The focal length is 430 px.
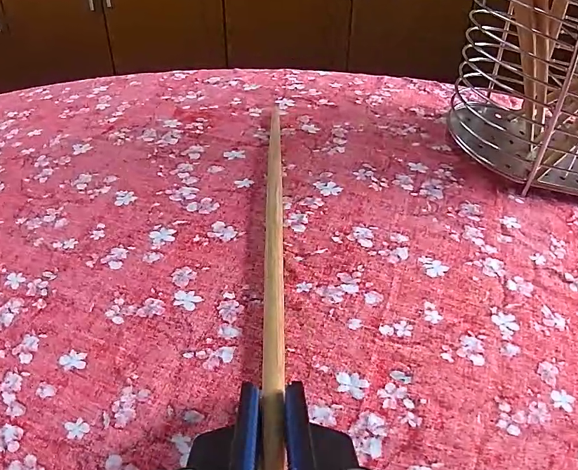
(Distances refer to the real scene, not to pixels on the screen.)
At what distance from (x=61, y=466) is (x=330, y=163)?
0.18 meters

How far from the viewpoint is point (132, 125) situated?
250 mm

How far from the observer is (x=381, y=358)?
0.14 meters

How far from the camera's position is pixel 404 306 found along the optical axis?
6.15 inches

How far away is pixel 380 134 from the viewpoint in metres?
0.24

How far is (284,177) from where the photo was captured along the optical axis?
212 mm

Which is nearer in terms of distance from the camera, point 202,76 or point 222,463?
point 222,463

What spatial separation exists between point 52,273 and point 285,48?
1.28m

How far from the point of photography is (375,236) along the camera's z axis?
183 millimetres

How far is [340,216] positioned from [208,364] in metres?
0.09

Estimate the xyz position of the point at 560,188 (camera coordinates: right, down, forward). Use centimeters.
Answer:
(15.1, -3.0, 20.8)

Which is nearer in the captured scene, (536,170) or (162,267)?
(162,267)

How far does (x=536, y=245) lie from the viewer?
0.18 meters

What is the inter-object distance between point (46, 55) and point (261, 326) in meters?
1.53

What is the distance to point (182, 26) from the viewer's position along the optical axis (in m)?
1.22

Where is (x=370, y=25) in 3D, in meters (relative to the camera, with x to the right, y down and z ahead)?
(0.255, -0.657, 1.223)

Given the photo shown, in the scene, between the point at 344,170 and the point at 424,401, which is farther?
the point at 344,170

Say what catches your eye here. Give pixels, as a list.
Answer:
- wire utensil rack [576, 99]
